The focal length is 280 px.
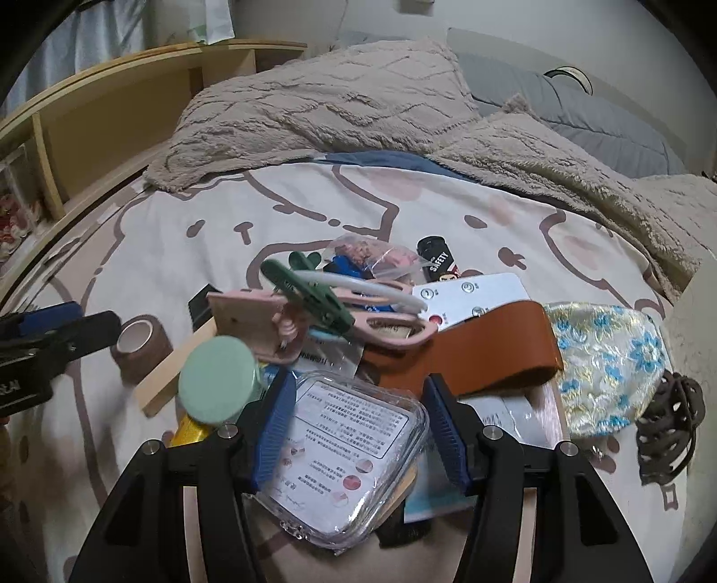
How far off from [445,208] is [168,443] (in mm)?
308

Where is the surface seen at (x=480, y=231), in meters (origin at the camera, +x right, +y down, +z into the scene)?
(0.115, -0.075, 0.244)

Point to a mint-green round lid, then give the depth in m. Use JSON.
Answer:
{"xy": [218, 379], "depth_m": 0.123}

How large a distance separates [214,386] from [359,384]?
0.240 feet

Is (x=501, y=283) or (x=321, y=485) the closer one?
(x=321, y=485)

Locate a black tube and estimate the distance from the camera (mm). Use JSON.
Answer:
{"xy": [437, 256], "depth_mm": 212}

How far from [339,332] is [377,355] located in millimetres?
28

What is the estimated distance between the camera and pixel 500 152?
1.035ft

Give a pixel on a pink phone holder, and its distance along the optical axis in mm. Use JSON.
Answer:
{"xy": [251, 321], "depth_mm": 140}

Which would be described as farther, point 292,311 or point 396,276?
point 396,276

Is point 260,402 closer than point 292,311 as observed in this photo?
Yes

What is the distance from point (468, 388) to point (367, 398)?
4.4 cm

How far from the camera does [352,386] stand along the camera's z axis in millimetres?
119

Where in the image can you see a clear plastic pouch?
(354,453)

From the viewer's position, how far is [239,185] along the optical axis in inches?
12.38

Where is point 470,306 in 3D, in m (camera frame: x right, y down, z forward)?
(0.070, -0.002, 0.168)

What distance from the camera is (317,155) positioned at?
15.57 inches

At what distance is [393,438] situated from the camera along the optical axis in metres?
0.098

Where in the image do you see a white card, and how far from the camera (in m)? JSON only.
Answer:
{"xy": [471, 292], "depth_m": 0.177}

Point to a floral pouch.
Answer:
[610,359]

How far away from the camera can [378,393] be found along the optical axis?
0.116 metres

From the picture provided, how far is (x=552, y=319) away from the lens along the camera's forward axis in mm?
145

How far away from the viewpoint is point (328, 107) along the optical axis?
380mm
